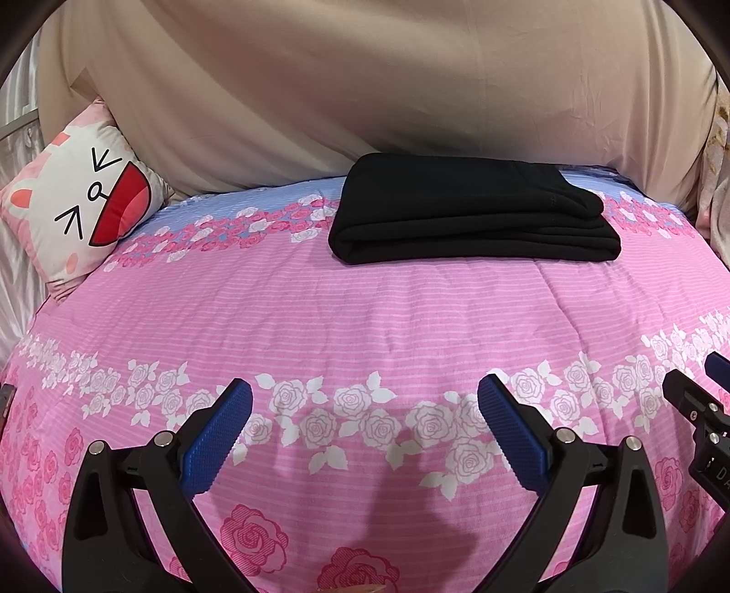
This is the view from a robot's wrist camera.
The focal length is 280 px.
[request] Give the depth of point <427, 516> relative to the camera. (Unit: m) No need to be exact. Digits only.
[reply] 0.10
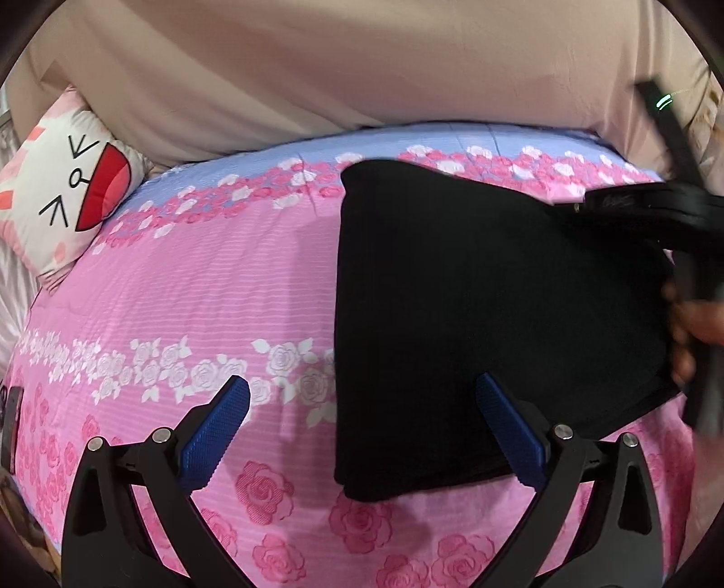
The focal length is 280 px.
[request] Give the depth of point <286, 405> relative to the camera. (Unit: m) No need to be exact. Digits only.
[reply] 0.16
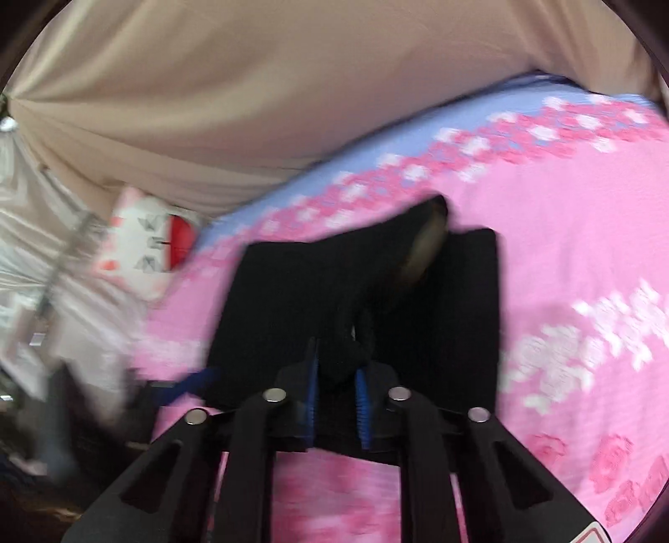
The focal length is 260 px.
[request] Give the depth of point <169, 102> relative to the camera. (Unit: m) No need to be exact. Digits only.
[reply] 0.28
